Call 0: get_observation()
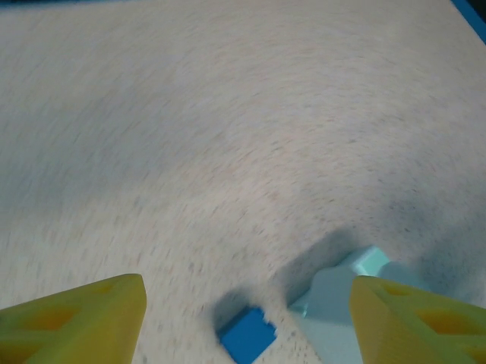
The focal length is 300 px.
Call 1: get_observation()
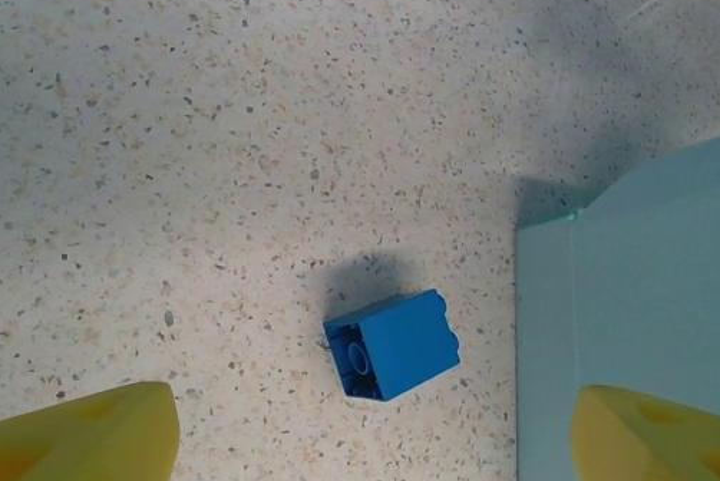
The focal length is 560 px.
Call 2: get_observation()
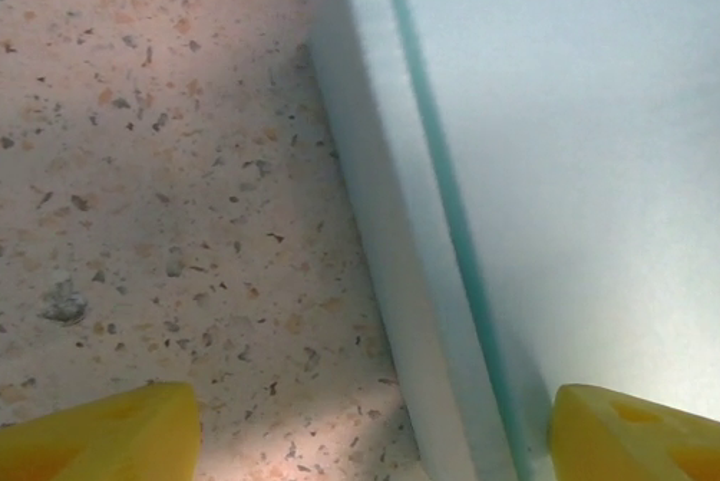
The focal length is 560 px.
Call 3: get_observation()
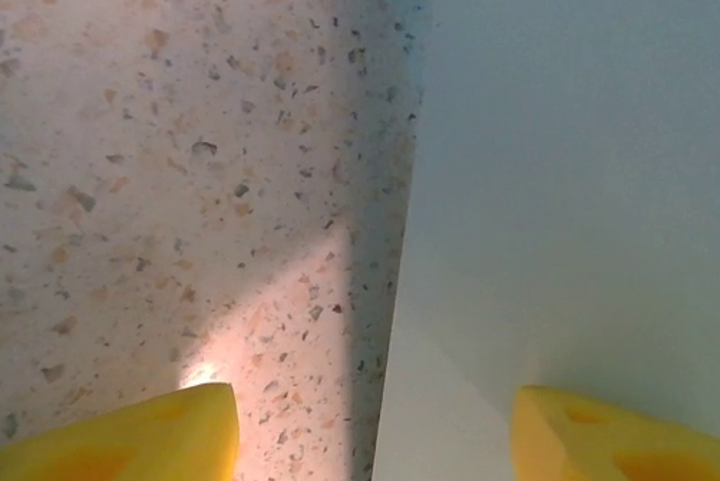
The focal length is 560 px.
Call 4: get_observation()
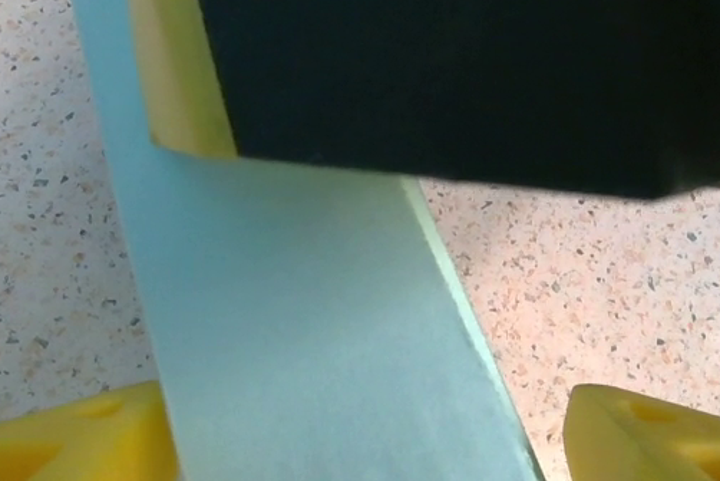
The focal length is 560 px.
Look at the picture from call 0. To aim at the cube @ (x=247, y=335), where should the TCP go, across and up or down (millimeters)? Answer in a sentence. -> In the plane at right angles to the fingers, the tool must move to align with the cube @ (x=247, y=335) by 1 millimeter right and 152 millimeters down.
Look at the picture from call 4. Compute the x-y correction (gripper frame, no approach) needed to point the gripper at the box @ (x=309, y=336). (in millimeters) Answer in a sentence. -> The sideways and vertical offset from the gripper's axis to the box @ (x=309, y=336) is 9 millimeters left and 23 millimeters up.
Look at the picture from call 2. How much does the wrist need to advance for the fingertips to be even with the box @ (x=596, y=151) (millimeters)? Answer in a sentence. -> Moving straight along its axis, the tool tip reaches the level of the box @ (x=596, y=151) after 26 millimeters.
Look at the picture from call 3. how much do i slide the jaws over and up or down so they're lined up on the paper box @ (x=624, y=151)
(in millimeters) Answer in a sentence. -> The horizontal and vertical correction to target the paper box @ (x=624, y=151) is 35 millimeters right and 45 millimeters up.
